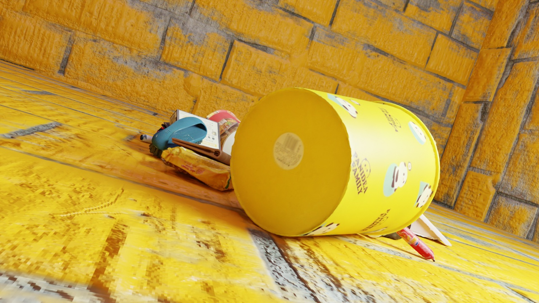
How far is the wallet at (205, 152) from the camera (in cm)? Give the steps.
Edge pixels: (172, 138), (230, 160)
Physical size: about 11.9 cm
Apparent size = sqrt((230 - 172)^2 + (160 - 138)^2) = 62 px
Focal length: about 390 px
Distance = focal length * physical size / apparent size = 390 * 11.9 / 62 = 74.9 cm
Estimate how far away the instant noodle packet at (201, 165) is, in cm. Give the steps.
Edge pixels: (161, 155), (232, 184)
Physical size: about 13.2 cm
Apparent size = sqrt((232 - 161)^2 + (184 - 155)^2) = 77 px
Distance = focal length * physical size / apparent size = 390 * 13.2 / 77 = 66.9 cm
